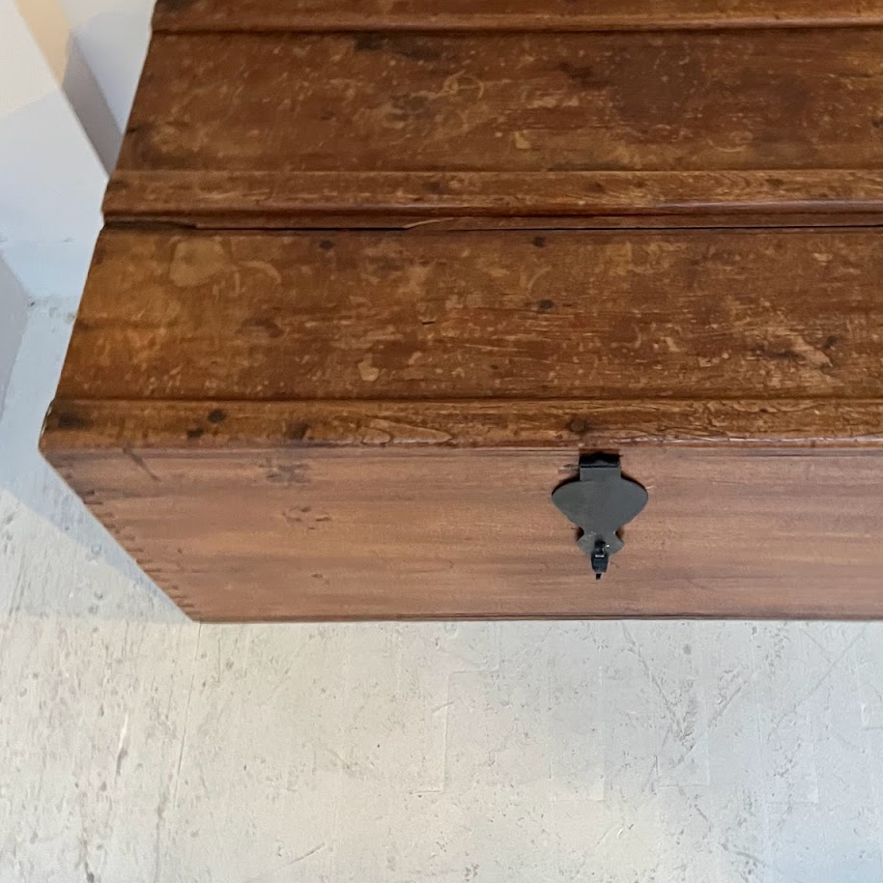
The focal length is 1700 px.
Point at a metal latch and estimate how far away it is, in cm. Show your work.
Location: (599, 506)
Edge pixels: (599, 453), (599, 578)
Size in the image = 578 - 453 = 125 px
Actual size ≈ 10.5 cm
Distance = focal length * actual size / size in the image = 1700 * 10.5 / 125 = 142.8 cm
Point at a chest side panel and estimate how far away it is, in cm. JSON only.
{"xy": [660, 564], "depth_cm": 159.4}
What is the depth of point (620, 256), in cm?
145.4
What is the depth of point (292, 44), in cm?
157.7
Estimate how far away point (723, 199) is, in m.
1.474
